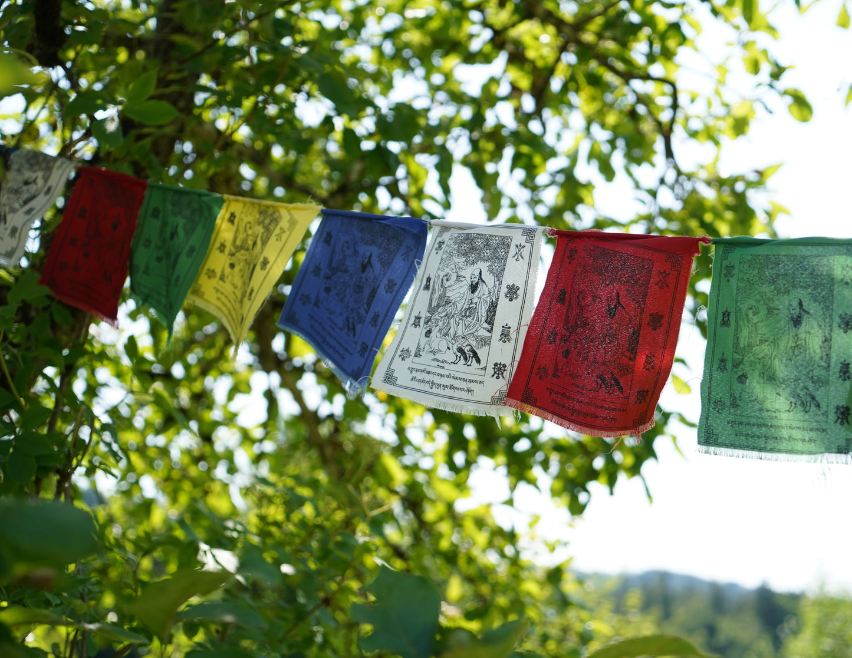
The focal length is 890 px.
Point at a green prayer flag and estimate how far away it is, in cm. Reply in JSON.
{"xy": [171, 246], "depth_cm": 119.4}
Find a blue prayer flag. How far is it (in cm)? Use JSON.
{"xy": [352, 288], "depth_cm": 111.1}
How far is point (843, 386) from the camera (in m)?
0.883
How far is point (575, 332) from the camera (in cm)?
99.0
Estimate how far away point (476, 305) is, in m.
1.031
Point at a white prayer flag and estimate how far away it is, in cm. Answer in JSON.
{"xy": [464, 321], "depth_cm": 102.8}
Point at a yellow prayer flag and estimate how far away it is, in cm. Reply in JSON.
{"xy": [247, 258], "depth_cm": 116.3}
